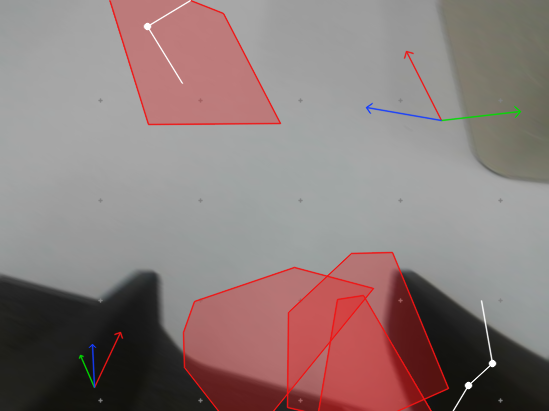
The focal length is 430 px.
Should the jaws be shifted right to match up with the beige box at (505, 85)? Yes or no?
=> Yes.
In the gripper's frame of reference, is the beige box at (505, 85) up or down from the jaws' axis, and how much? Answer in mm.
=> up by 21
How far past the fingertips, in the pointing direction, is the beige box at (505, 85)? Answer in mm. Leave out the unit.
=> 293
